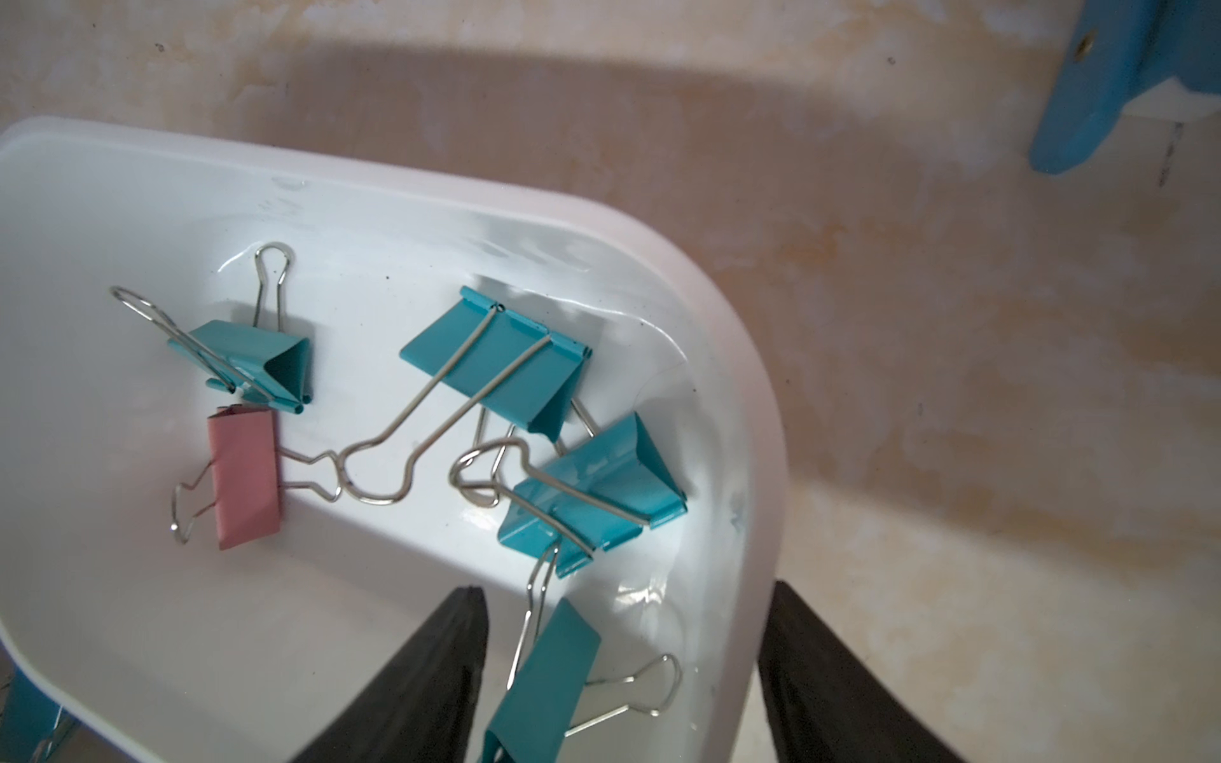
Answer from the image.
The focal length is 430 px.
### Which image direction, left or right, takes a centred tool toward the teal binder clip near column 256, row 361?
Left.

### Because of the teal binder clip near column 256, row 361, which side of the frame is the safe lane, right or left?
Right.

### Measuring x from the photo's centre, increasing to the right, is the pink clip near column 243, row 459's horizontal error positive or negative?
Negative.

